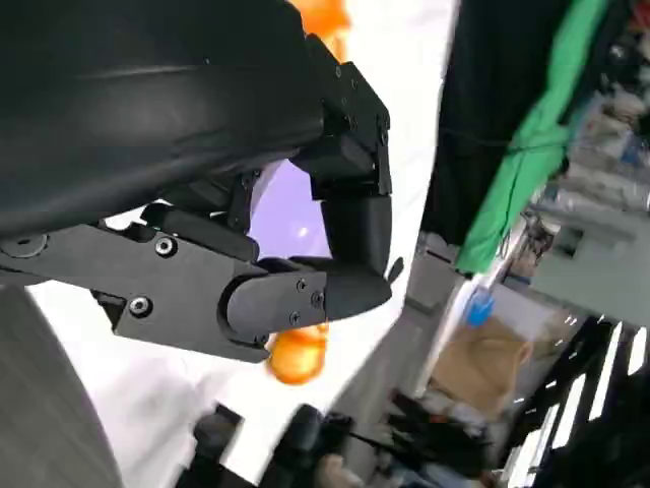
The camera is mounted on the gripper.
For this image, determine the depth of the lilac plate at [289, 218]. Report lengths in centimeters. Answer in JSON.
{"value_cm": 36.3}
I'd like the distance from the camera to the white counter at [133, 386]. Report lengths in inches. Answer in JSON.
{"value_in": 11.6}
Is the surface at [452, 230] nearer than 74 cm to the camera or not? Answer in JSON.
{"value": false}
